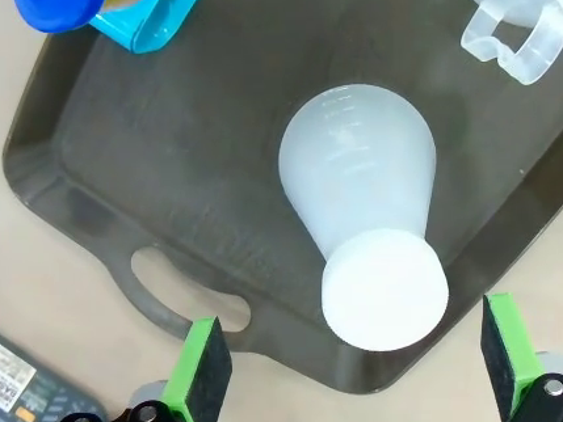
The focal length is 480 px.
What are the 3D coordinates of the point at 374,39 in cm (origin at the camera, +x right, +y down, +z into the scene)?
(4.8, -8.9, 23.5)

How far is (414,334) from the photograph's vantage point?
138 millimetres

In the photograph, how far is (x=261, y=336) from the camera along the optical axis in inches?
11.90

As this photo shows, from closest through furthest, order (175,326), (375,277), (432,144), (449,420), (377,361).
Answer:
(375,277)
(432,144)
(175,326)
(377,361)
(449,420)

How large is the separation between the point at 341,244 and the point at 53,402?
32.2 centimetres

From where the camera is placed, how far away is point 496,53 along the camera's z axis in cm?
17.2

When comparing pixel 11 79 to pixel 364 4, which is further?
pixel 11 79

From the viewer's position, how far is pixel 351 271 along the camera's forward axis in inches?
5.33

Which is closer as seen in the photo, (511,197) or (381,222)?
(381,222)

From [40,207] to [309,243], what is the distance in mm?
168

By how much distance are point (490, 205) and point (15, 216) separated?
31.9 cm

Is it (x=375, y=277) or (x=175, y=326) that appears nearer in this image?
(x=375, y=277)

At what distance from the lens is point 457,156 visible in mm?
258

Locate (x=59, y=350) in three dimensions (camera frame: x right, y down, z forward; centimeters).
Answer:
(-18.5, 11.7, 35.7)

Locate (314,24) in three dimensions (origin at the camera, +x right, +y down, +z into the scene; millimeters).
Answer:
(16, -97, 234)

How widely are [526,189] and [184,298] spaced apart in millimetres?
230

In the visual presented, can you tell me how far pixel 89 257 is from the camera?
1.029ft

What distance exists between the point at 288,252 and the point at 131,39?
15.8 centimetres

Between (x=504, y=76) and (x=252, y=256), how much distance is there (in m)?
0.184

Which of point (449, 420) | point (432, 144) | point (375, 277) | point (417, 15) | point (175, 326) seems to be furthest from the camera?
point (449, 420)

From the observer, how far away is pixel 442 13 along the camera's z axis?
22.5 cm

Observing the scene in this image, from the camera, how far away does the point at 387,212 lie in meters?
0.156

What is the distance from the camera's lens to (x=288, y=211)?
0.282 metres
